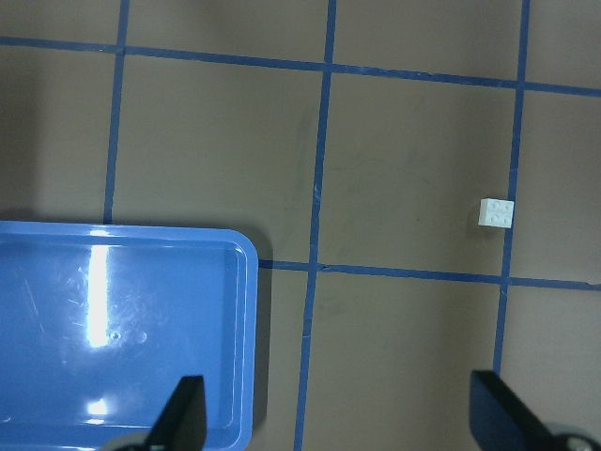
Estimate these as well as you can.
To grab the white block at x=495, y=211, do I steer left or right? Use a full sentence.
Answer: The side of the gripper that the white block at x=495, y=211 is on is the right.
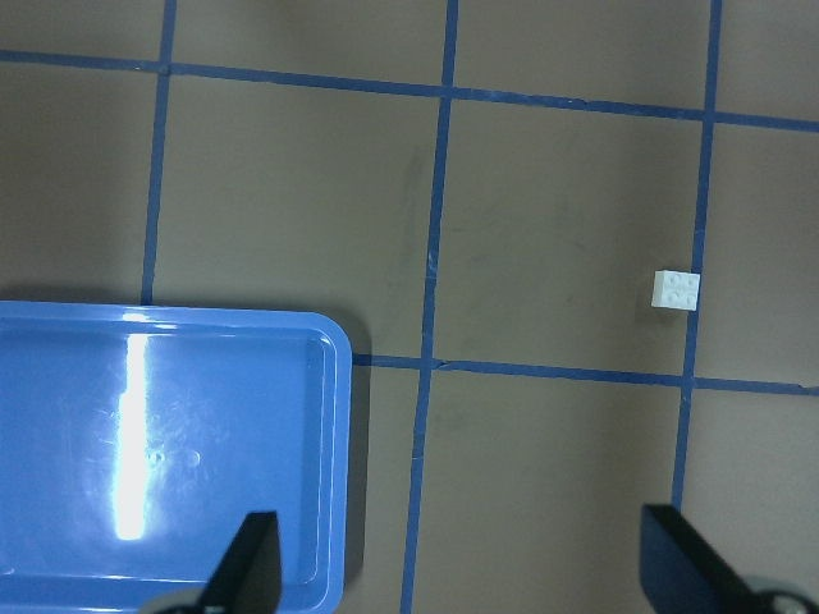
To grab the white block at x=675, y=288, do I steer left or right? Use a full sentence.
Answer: The side of the gripper that the white block at x=675, y=288 is on is the right.
